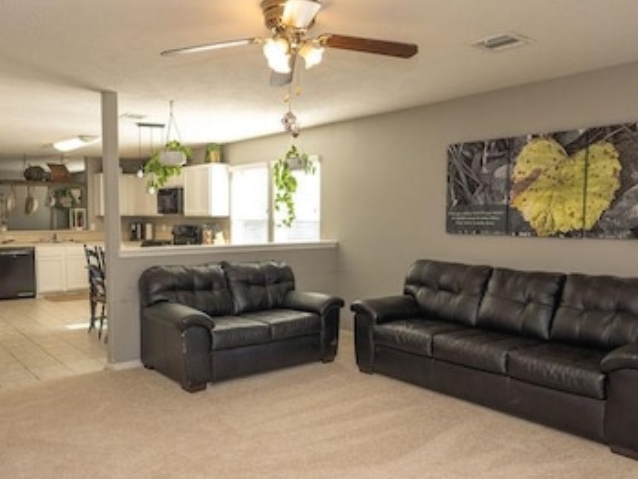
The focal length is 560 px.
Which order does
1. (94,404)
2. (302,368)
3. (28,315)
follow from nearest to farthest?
1. (94,404)
2. (302,368)
3. (28,315)

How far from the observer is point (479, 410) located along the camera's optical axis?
400cm

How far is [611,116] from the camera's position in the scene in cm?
431

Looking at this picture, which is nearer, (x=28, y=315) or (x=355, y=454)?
(x=355, y=454)

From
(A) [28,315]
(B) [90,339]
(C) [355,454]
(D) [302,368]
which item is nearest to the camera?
(C) [355,454]

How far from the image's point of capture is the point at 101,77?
422 cm

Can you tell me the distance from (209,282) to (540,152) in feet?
9.68

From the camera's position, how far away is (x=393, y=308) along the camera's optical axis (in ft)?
16.0

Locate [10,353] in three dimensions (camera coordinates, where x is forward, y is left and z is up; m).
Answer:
(5.21, 3.06, -1.13)

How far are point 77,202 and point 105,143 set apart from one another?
20.3 ft

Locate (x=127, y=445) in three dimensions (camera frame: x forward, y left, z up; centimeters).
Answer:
(319, 115, -122)

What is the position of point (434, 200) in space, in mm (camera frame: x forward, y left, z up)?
(5499, -1068, 367)

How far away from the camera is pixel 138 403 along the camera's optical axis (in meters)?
3.92

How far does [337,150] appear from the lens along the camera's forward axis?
6.48 meters

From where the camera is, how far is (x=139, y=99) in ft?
16.6

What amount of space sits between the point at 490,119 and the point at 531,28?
169 centimetres

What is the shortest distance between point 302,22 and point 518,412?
2.82 meters

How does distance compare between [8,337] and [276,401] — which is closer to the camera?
[276,401]

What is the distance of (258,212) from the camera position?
7.99 m

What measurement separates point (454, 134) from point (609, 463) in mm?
3043

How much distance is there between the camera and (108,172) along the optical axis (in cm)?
467

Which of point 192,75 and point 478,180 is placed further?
point 478,180

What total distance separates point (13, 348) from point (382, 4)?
4.84 m
